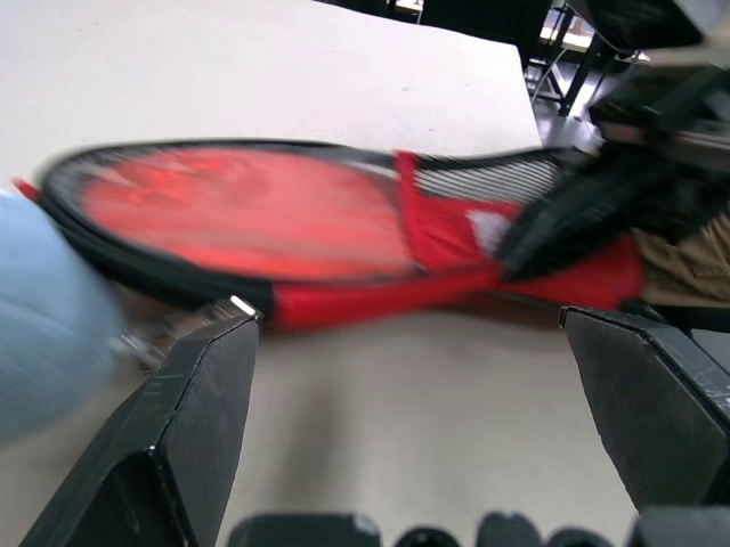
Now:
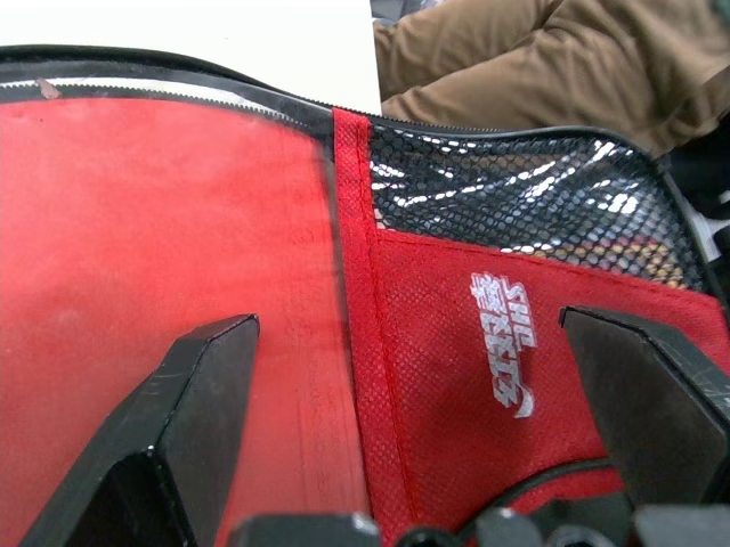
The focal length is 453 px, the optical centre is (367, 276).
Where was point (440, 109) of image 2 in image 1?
hidden
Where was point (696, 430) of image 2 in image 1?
on the gripper
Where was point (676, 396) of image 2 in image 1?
on the gripper
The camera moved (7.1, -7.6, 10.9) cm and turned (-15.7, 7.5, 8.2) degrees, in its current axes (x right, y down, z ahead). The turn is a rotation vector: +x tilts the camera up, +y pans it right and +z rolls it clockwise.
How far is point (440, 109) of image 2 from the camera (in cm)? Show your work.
Same point in image 1: hidden, so can't triangulate
Estimated depth: about 63.3 cm
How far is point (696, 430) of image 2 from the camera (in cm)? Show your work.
Same point in image 1: it moves with the camera, so can't triangulate
Estimated depth: about 6.4 cm
